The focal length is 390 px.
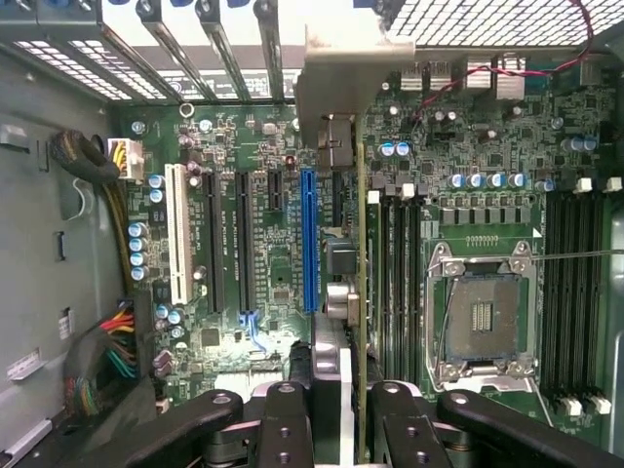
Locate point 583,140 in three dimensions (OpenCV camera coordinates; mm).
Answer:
(176, -63, 246)

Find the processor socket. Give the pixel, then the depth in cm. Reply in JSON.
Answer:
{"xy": [483, 317], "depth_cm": 25.9}

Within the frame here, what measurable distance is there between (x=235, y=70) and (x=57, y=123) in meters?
0.091

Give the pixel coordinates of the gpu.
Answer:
(360, 244)

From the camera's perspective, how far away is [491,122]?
24.9 centimetres

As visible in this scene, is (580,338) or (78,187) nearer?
(78,187)

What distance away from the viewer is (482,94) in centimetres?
23.1

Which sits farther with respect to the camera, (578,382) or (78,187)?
(578,382)

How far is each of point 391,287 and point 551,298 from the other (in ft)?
0.361

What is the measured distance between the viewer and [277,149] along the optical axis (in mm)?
244

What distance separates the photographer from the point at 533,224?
0.839 feet

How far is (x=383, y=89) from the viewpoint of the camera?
0.238 m

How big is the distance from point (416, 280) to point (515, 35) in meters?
0.148

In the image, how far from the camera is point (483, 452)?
0.305 ft

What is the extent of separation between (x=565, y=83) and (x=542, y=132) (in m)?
0.031

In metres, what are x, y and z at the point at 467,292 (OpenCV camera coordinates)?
(0.104, 0.036, 0.256)

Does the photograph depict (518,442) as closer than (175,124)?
Yes

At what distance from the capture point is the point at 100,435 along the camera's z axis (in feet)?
0.563

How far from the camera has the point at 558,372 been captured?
0.858 feet
